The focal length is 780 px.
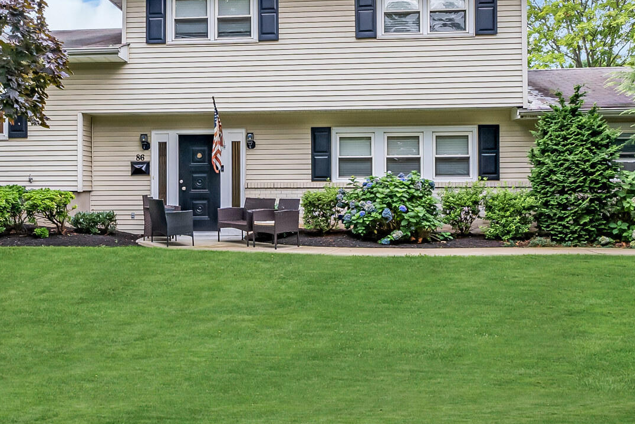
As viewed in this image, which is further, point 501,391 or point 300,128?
point 300,128

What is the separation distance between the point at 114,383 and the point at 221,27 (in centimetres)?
1070

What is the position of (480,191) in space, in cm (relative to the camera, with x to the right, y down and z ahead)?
(315, -42, 1546)

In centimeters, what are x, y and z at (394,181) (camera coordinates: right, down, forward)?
(146, -60, 1507)

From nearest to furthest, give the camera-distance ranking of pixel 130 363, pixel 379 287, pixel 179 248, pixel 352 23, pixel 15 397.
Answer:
pixel 15 397
pixel 130 363
pixel 379 287
pixel 179 248
pixel 352 23

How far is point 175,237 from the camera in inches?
597

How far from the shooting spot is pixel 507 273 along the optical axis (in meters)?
11.9

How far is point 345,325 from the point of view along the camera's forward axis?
9.54 m

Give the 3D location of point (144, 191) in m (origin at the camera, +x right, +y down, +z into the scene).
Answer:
(-3.96, -0.47, 17.52)

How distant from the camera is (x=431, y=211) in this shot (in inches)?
583

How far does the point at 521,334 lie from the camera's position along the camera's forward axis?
364 inches

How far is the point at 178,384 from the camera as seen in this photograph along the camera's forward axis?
7.45m

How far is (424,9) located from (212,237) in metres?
6.54

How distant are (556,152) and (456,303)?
5.46m

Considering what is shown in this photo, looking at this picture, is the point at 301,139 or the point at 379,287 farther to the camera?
the point at 301,139

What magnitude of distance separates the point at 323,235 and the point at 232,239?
185 cm

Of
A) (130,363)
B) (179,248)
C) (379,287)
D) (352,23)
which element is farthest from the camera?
(352,23)

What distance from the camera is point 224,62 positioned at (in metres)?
16.4

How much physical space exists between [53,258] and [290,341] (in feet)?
17.7

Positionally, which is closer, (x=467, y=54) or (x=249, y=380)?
(x=249, y=380)

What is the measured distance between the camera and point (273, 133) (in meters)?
17.4

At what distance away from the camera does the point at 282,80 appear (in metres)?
16.5

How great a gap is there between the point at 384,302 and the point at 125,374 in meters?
3.87
